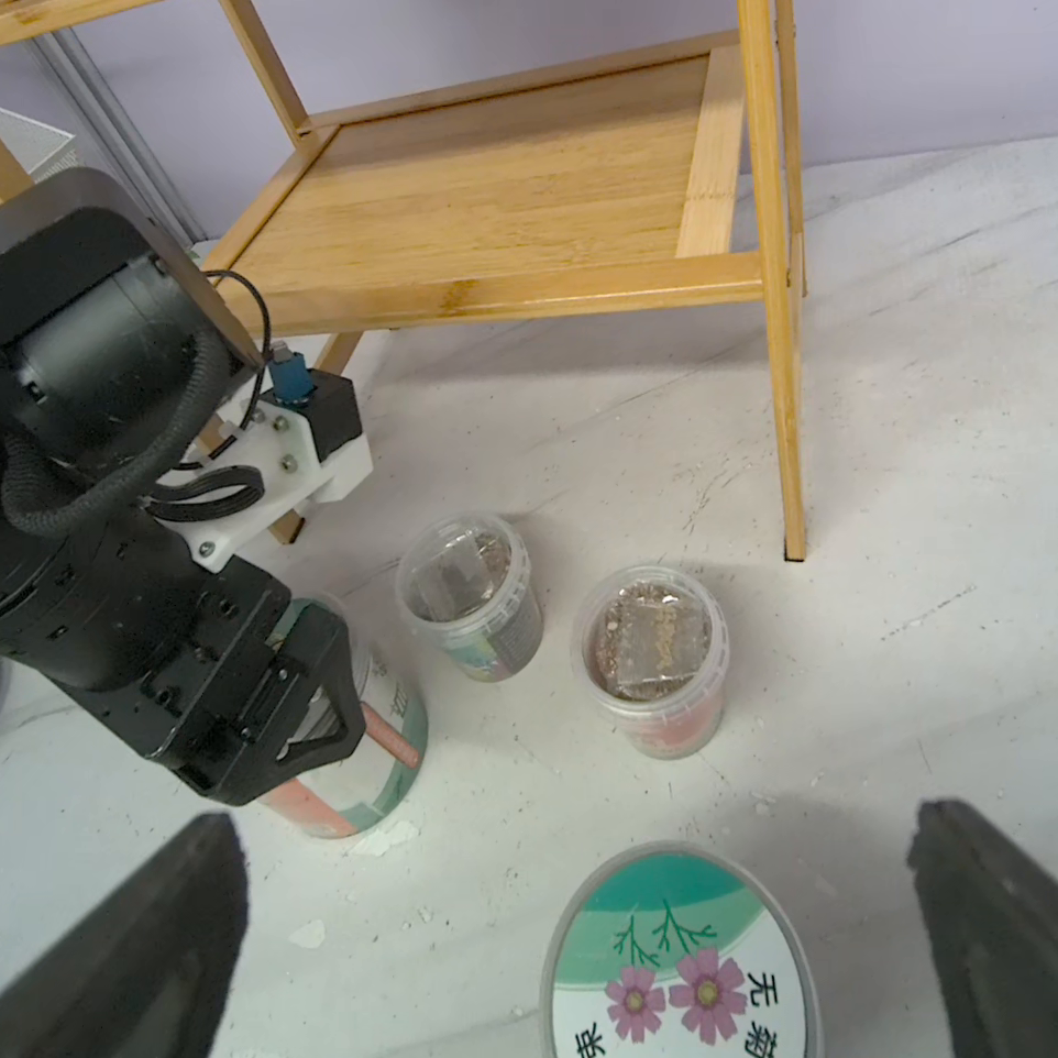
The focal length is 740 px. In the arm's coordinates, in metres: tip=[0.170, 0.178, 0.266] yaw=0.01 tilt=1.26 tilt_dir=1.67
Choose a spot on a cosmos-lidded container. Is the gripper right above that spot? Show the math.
Cosmos-lidded container: pixel (679, 979)
Spot straight below the gripper: (742, 1053)
Gap right in the image ≈ -0.017 m
Gap up in the image ≈ 0.017 m
Image right, in the arm's axes = (cos(yaw), sin(yaw)) = (cos(0.01), sin(0.01)) = (1.000, 0.010)
Image up, in the arm's axes = (-sin(yaw), cos(yaw)) = (-0.010, 1.000)
Move = gap right × image right + gap up × image up = -0.017 × (1.000, 0.010) + 0.017 × (-0.010, 1.000) = (-0.017, 0.017) m
New position = tip + move = (0.170, 0.178) + (-0.017, 0.017) = (0.153, 0.195) m
Distance to move = √((-0.017)² + 0.017²) = 0.024 m
Lined up (within 0.02 m)? 0.024 ≥ 0.02, so no
